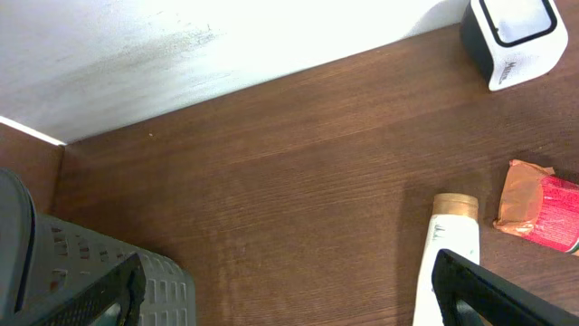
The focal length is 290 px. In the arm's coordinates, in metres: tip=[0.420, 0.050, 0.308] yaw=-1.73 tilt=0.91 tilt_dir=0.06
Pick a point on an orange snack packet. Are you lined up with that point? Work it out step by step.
Orange snack packet: pixel (539, 198)
Where the gripper would land if lowered vertically: (354, 289)
Gap right in the picture ≈ 0.217 m
Gap up in the picture ≈ 0.095 m
Picture right, in the arm's axes = (cos(yaw), sin(yaw)) = (cos(-1.73), sin(-1.73)) = (-0.159, -0.987)
Picture up, in the arm's axes = (-sin(yaw), cos(yaw)) = (0.987, -0.159)
Move = gap right · picture right + gap up · picture up = 0.217 · (-0.159, -0.987) + 0.095 · (0.987, -0.159) = (0.059, -0.229) m
Goal = tip + move = (0.420, 0.050) + (0.059, -0.229) = (0.479, -0.179) m
Length of the move = √(0.059² + (-0.229)²) = 0.236 m
Lined up (within 0.02 m)? 0.236 ≥ 0.02, so no
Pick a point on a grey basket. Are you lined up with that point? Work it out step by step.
Grey basket: pixel (73, 253)
Where the gripper would land if lowered vertically: (354, 289)
Gap right in the picture ≈ -0.201 m
Gap up in the picture ≈ 0.020 m
Picture right, in the arm's axes = (cos(yaw), sin(yaw)) = (cos(-1.73), sin(-1.73)) = (-0.159, -0.987)
Picture up, in the arm's axes = (-sin(yaw), cos(yaw)) = (0.987, -0.159)
Move = gap right · picture right + gap up · picture up = -0.201 · (-0.159, -0.987) + 0.020 · (0.987, -0.159) = (0.052, 0.195) m
Goal = tip + move = (0.420, 0.050) + (0.052, 0.195) = (0.472, 0.245) m
Length of the move = √(0.052² + 0.195²) = 0.202 m
Lined up (within 0.02 m)? 0.202 ≥ 0.02, so no
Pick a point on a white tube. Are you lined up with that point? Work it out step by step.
White tube: pixel (453, 226)
Where the gripper would land if lowered vertically: (354, 289)
Gap right in the picture ≈ 0.120 m
Gap up in the picture ≈ 0.065 m
Picture right, in the arm's axes = (cos(yaw), sin(yaw)) = (cos(-1.73), sin(-1.73)) = (-0.159, -0.987)
Picture up, in the arm's axes = (-sin(yaw), cos(yaw)) = (0.987, -0.159)
Move = gap right · picture right + gap up · picture up = 0.120 · (-0.159, -0.987) + 0.065 · (0.987, -0.159) = (0.045, -0.129) m
Goal = tip + move = (0.420, 0.050) + (0.045, -0.129) = (0.465, -0.079) m
Length of the move = √(0.045² + (-0.129)²) = 0.137 m
Lined up (within 0.02 m)? 0.137 ≥ 0.02, so no
